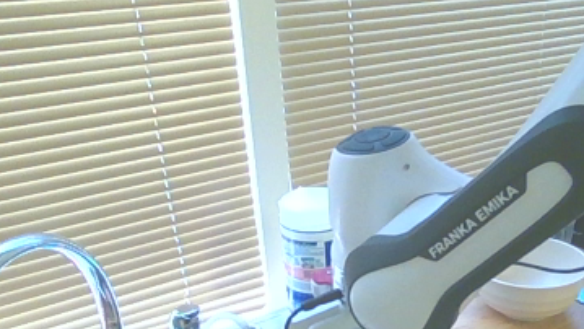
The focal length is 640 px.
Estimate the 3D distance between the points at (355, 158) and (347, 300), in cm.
15.6
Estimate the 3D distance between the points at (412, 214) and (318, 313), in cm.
17.0
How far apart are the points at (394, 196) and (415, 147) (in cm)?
4.8
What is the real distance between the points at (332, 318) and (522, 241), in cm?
26.3
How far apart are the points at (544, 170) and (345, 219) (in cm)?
22.4
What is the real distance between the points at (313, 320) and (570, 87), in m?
0.34
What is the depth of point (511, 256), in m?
0.45
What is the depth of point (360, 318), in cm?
66.9
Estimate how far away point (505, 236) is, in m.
0.44
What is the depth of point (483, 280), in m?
0.46
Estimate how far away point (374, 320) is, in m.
0.52
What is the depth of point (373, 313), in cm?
51.3
